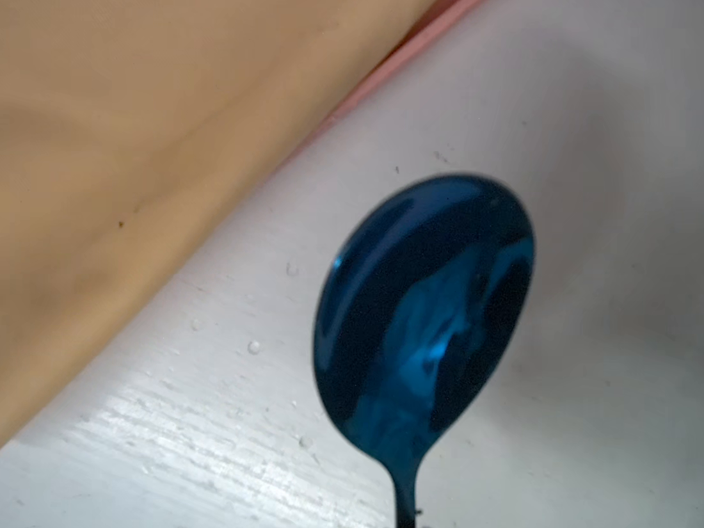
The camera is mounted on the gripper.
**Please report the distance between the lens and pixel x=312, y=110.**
101 mm

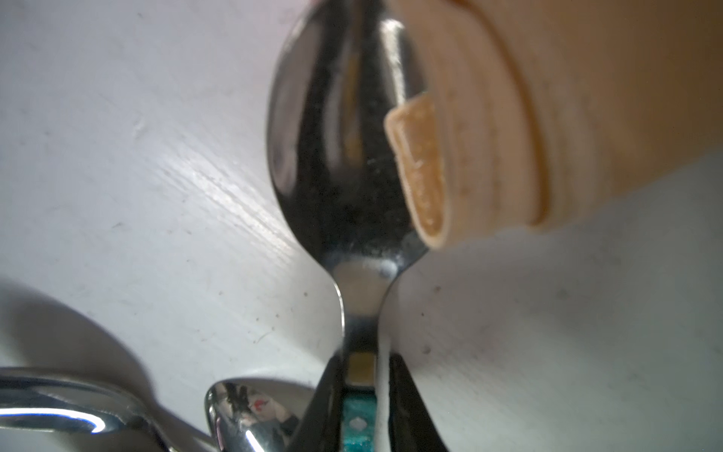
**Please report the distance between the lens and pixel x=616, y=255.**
73 mm

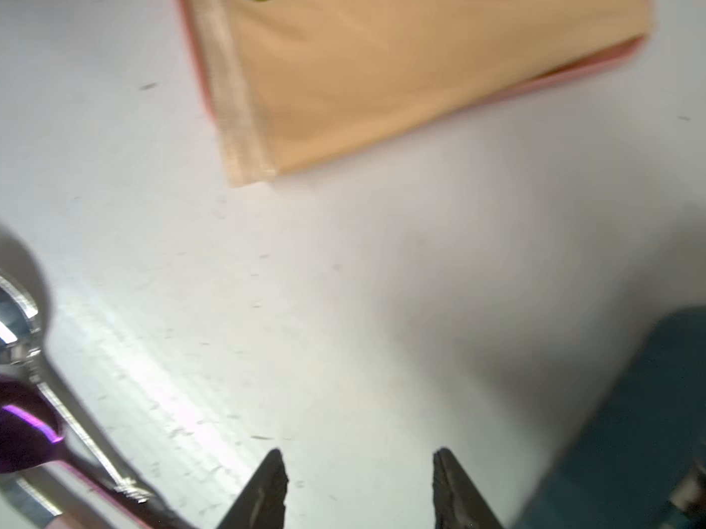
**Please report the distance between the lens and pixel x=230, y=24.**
179 mm

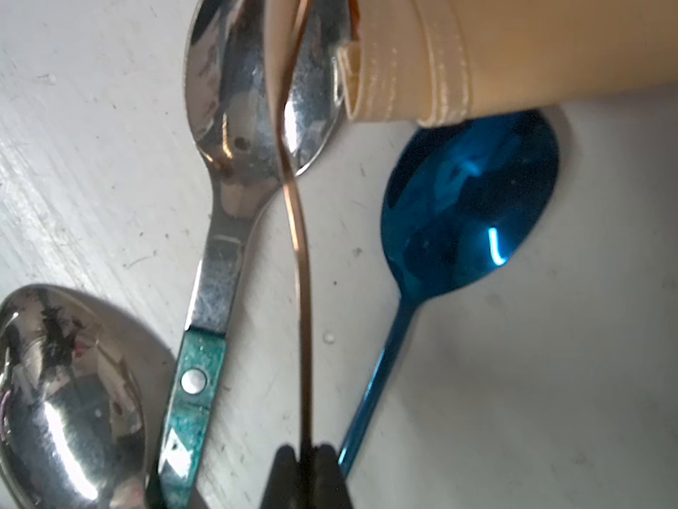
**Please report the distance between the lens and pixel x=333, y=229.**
136 mm

